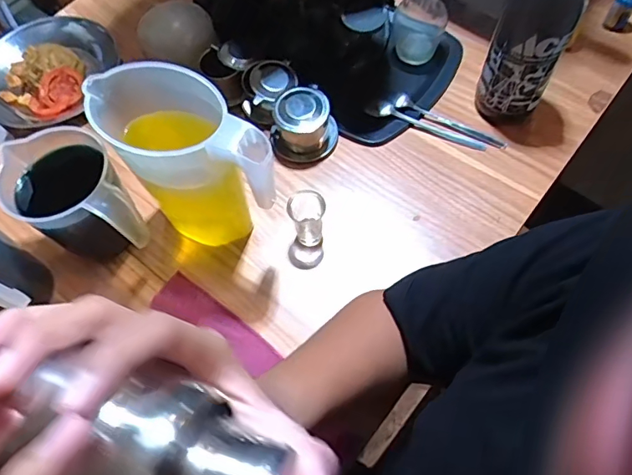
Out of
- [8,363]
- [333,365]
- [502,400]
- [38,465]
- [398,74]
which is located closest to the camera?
[38,465]

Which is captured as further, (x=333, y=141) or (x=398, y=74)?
(x=398, y=74)

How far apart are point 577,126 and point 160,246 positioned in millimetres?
568

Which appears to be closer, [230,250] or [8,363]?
[8,363]

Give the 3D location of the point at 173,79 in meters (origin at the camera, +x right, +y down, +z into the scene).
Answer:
(-0.139, -0.154, 0.483)

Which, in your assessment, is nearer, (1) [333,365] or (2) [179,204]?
(1) [333,365]

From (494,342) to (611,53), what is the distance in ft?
1.88

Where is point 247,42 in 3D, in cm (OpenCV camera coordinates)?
(-10.9, -31.2, 79.1)

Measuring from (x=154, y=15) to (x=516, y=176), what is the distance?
543 millimetres

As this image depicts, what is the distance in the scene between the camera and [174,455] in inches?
7.24

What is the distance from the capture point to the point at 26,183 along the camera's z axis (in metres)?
0.57

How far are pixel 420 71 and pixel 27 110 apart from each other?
23.11 inches

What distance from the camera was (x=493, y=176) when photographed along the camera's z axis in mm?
635

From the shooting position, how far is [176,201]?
0.55m

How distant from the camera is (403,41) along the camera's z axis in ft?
2.36

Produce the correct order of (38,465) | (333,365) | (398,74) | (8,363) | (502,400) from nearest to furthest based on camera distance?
(38,465) → (8,363) → (502,400) → (333,365) → (398,74)

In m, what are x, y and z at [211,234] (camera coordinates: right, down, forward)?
(-0.126, -0.004, 0.601)

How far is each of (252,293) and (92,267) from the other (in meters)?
0.20

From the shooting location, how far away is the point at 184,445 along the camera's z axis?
18.6 cm

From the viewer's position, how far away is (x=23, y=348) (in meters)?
0.19

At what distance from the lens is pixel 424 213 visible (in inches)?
24.41

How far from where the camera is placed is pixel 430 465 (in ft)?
0.99

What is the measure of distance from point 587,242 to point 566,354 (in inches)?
2.63
